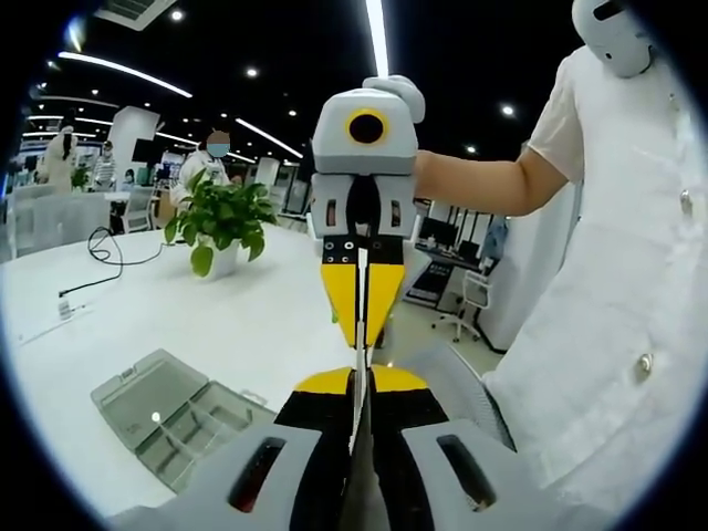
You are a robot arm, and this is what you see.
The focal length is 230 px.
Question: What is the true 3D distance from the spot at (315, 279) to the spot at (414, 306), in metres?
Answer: 2.237 metres

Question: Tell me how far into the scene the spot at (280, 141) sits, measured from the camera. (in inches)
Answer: 179.9 inches

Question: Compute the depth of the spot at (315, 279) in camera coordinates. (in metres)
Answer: 0.868 metres

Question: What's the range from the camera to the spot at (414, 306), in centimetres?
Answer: 287.5 centimetres

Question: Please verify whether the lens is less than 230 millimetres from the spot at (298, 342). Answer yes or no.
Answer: no

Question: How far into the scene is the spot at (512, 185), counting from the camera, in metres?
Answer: 0.272 metres

